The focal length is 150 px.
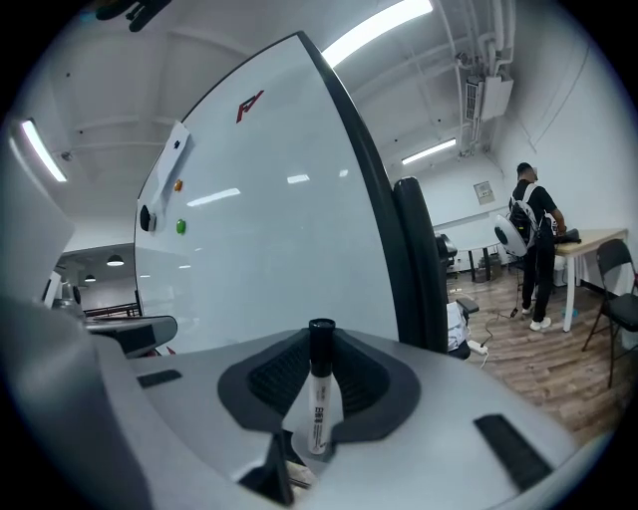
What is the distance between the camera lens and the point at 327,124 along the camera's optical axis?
13.8cm

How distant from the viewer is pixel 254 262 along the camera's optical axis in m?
0.166

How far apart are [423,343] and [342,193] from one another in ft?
0.496

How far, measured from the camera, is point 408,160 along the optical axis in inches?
113.26

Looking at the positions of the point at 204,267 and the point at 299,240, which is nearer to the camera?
the point at 299,240

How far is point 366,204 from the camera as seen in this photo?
0.410 ft

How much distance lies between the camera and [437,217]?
369.5 cm

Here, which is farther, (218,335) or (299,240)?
(218,335)

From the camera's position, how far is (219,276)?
0.189m

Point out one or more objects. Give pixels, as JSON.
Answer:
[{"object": "whiteboard marker", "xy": [320, 398]}, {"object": "person", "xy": [534, 249]}]

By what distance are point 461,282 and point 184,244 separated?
450.5 cm

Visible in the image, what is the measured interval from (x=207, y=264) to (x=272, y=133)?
0.694 ft

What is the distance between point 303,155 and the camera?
0.480ft

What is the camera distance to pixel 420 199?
9.9 centimetres

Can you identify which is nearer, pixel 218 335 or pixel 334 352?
pixel 334 352

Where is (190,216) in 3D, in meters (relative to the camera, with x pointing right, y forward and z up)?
(-0.247, 0.226, 0.070)

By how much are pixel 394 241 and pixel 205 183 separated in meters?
0.302

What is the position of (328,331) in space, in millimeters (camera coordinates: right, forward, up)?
(4, 99, -55)
